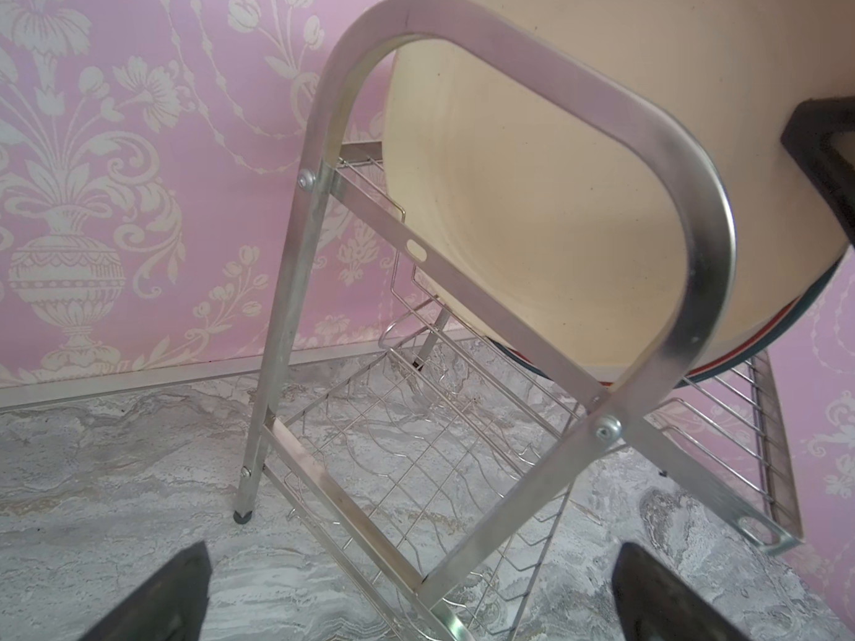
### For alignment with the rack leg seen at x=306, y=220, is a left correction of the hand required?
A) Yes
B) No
A

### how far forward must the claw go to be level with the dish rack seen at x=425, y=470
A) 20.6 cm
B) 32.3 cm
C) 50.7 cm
B

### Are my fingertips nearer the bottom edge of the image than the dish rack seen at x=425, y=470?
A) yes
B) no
A

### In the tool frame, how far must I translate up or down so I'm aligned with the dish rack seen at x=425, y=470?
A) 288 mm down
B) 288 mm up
A

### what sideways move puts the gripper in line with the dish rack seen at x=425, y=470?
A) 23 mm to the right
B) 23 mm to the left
A

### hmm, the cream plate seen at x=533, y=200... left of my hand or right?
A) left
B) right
B

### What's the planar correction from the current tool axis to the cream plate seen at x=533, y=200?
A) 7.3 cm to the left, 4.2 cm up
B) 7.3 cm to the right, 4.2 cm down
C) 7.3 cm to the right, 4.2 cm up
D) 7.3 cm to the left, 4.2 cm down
C

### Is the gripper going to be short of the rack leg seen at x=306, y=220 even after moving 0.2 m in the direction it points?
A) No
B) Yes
A

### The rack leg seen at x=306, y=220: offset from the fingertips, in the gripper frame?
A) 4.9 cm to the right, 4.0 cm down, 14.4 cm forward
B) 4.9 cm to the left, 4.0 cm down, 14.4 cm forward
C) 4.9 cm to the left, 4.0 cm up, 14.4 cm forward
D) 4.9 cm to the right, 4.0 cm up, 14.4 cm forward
C

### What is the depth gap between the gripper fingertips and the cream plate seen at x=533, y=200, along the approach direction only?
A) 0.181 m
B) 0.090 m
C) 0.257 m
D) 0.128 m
A

